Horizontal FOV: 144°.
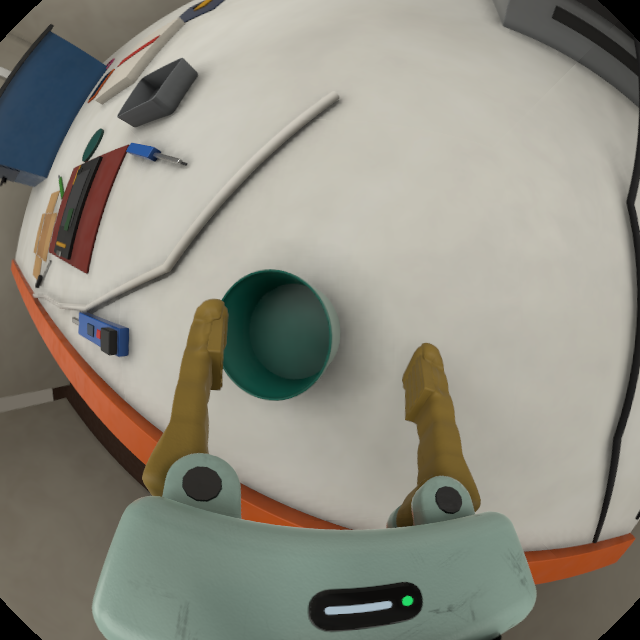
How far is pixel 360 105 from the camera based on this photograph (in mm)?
189

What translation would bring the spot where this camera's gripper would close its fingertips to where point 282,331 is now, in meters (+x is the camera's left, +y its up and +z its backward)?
(0.032, 0.004, -0.075)

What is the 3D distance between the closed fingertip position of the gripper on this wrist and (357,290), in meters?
0.076

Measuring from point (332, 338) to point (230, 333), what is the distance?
0.283 feet

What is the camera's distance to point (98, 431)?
160.6cm

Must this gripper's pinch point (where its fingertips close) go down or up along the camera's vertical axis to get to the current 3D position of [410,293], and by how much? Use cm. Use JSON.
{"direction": "up", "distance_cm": 3.3}

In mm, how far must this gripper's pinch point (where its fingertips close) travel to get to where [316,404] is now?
91

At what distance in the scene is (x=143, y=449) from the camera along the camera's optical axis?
0.244 m

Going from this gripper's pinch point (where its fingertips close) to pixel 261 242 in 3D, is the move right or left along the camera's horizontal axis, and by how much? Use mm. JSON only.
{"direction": "left", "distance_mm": 53}

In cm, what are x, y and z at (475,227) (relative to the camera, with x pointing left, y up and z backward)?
(-12.5, 7.4, -16.9)

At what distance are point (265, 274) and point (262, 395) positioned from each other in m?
0.084

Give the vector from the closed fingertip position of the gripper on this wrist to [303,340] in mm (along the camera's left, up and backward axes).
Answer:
(14, -3, -70)

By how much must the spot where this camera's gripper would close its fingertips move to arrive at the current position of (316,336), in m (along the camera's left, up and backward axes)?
(0.004, 0.000, -0.067)

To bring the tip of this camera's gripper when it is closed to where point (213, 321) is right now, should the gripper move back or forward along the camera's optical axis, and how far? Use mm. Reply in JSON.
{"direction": "back", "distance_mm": 26}

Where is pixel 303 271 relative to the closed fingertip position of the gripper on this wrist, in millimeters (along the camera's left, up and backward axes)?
(15, 53, -71)

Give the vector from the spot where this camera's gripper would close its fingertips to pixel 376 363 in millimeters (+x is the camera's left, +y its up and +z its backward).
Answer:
(-43, -21, -57)

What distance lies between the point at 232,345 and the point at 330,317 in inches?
3.39

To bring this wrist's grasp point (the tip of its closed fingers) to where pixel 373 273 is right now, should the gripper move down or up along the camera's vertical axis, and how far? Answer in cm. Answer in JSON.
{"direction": "up", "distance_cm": 4.9}

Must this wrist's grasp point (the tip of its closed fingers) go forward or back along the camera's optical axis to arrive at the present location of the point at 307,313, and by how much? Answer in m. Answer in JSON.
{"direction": "forward", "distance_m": 0.069}

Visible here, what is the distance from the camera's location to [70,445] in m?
1.337
